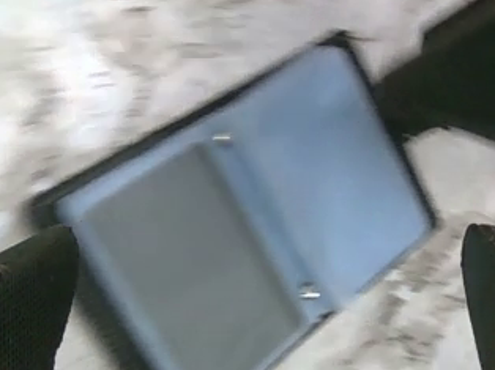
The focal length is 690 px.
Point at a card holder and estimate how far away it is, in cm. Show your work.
Position in the image: (248, 216)
Endpoints: (184, 117), (303, 336)
Size in pixels = √((303 - 184)² + (336 - 117)²) = 249 px
Actual size ≈ 10.0 cm
Distance from the camera = focal length × actual size / size in pixels = 690 × 10.0 / 249 = 27.7 cm
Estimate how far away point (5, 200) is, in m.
0.230
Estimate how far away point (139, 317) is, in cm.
24.1
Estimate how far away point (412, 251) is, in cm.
31.8
